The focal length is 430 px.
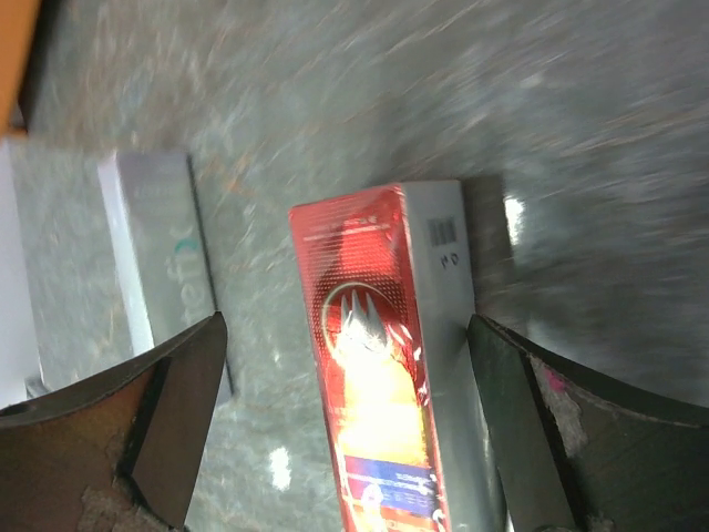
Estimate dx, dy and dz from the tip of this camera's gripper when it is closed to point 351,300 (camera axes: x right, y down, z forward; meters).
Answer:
(0.002, -0.009, 0.004)

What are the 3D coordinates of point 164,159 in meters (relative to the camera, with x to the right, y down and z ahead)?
(-0.118, -0.068, 0.270)

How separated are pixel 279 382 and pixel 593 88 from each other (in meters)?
0.213

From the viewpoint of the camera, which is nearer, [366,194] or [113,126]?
[366,194]

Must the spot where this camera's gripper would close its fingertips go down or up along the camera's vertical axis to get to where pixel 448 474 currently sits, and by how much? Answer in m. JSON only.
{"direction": "down", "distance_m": 0.048}

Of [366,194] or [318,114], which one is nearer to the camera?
[366,194]

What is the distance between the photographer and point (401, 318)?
14.0 cm

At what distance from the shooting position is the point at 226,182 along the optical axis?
0.263 meters

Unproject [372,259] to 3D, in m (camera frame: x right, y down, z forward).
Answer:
(0.007, -0.002, 0.144)

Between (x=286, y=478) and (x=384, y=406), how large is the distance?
0.154 m

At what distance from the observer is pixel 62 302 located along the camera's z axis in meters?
0.500

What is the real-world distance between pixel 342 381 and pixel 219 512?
9.66 inches

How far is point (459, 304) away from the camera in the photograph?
6.04 inches

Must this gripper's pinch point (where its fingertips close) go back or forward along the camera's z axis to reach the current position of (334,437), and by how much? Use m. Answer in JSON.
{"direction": "forward", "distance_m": 0.023}

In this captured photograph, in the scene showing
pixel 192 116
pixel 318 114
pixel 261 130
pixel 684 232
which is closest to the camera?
pixel 684 232

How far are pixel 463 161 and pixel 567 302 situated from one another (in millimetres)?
64

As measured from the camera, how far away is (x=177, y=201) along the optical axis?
275 millimetres

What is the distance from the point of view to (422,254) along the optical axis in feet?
0.455

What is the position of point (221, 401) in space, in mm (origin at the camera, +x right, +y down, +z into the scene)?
(-89, 91, 292)

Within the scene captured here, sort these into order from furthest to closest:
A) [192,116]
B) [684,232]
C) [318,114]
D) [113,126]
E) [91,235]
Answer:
[91,235] > [113,126] > [192,116] > [318,114] > [684,232]

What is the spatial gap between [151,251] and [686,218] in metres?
0.259

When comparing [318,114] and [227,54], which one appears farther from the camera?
[227,54]

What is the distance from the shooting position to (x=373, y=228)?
0.464 feet

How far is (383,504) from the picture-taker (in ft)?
0.523

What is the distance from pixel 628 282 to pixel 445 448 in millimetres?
80

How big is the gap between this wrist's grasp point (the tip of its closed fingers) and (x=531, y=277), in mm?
69

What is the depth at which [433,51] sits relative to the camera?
16.7cm
